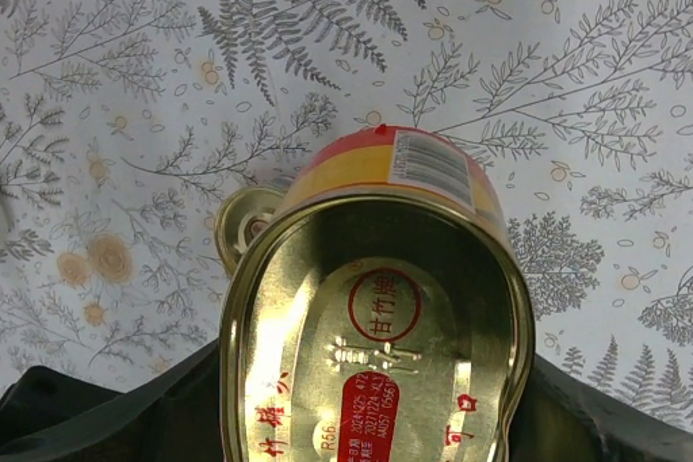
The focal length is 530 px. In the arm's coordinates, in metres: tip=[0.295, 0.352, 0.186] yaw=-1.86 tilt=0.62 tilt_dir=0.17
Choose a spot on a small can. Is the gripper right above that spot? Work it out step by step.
Small can: at (376, 342)
Spot straight below the gripper: (365, 347)
Error right in the picture ≈ 0.012 m
Error up in the picture ≈ 0.015 m
Picture right, in the arm's axes = (cos(yaw), sin(yaw)) = (cos(-1.86), sin(-1.86)) = (-0.285, -0.958)
Picture up, in the arm's axes = (-sin(yaw), cos(yaw)) = (0.958, -0.285)
Move = error right × picture right + error up × picture up = 0.012 × (-0.285, -0.958) + 0.015 × (0.958, -0.285) = (0.011, -0.016) m
Target = tip + move = (0.295, 0.352) + (0.011, -0.016) = (0.306, 0.336) m
Distance to move = √(0.011² + (-0.016)²) = 0.019 m
Lined up (within 0.02 m)? 0.019 < 0.02, so yes
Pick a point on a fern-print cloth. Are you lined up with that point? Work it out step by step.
Fern-print cloth: at (616, 86)
Spot straight below the gripper: (365, 347)
Error right in the picture ≈ 0.074 m
Error up in the picture ≈ 0.073 m
Picture right, in the arm's axes = (cos(yaw), sin(yaw)) = (cos(-1.86), sin(-1.86)) = (-0.285, -0.958)
Picture up, in the arm's axes = (-sin(yaw), cos(yaw)) = (0.958, -0.285)
Move = error right × picture right + error up × picture up = 0.074 × (-0.285, -0.958) + 0.073 × (0.958, -0.285) = (0.049, -0.092) m
Target = tip + move = (0.295, 0.352) + (0.049, -0.092) = (0.344, 0.260) m
Distance to move = √(0.049² + (-0.092)²) = 0.104 m
Lined up (within 0.02 m)? 0.104 ≥ 0.02, so no
